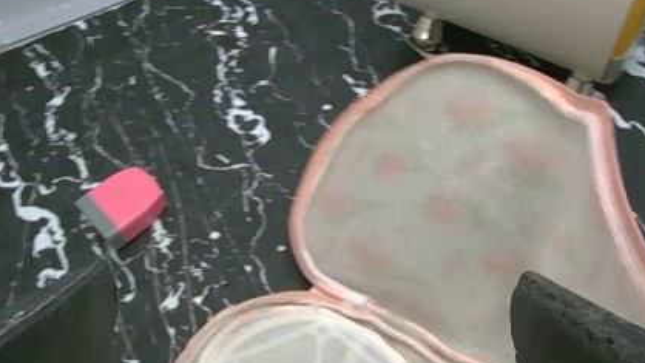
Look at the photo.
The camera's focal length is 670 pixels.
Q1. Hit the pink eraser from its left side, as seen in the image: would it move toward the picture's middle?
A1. Yes.

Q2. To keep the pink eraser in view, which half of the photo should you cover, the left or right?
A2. Right.

